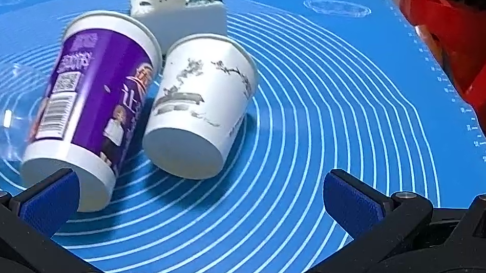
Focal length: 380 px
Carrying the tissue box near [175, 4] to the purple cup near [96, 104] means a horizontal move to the left in the frame.
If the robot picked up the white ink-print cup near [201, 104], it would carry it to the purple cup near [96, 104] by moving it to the left in the frame.
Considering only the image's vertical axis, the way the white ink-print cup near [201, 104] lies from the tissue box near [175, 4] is down.
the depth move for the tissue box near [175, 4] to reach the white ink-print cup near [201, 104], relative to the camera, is closer
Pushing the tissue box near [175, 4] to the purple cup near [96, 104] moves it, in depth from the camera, closer
